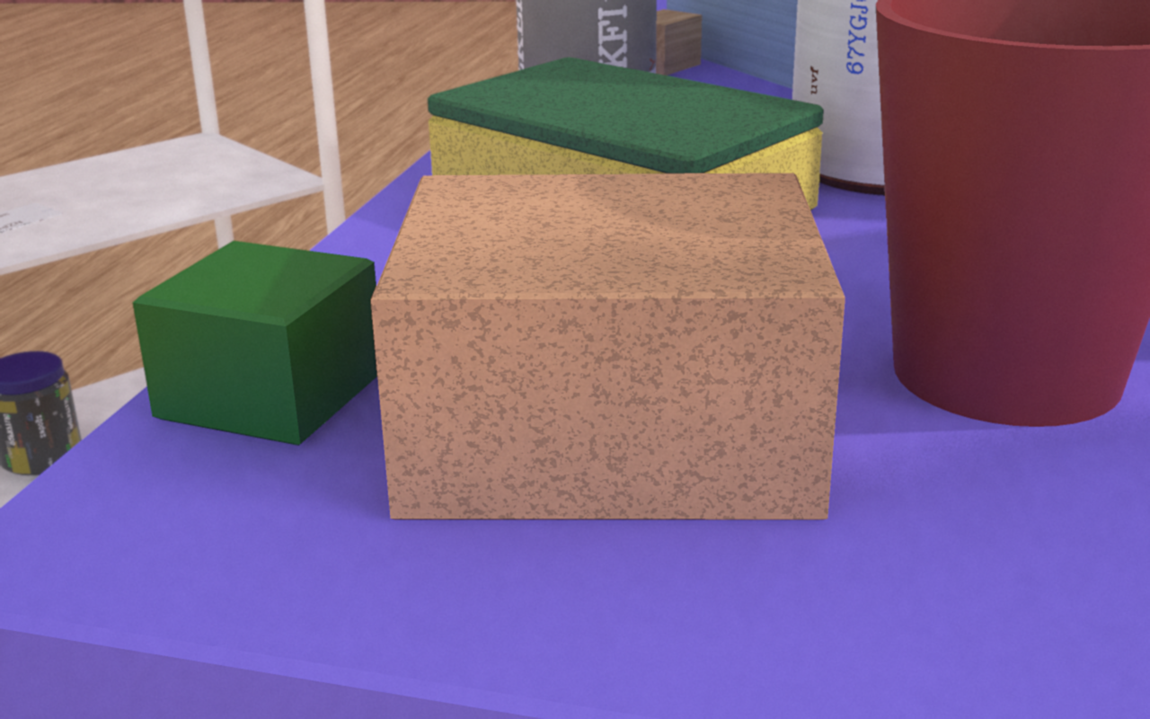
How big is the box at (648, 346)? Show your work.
True size ≈ 8.3 cm
Edges: (375, 346), (840, 346)
Size in pixels = 840 - 375 = 465 px
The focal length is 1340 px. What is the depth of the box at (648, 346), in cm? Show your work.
Depth = focal length · true size / size in pixels = 1340 · 8.3 / 465 = 23.9 cm
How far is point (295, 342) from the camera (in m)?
0.27
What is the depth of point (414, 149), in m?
2.52
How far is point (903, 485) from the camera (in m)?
0.27
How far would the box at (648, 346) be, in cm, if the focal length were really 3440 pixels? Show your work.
Depth = focal length · true size / size in pixels = 3440 · 8.3 / 465 = 61.4 cm
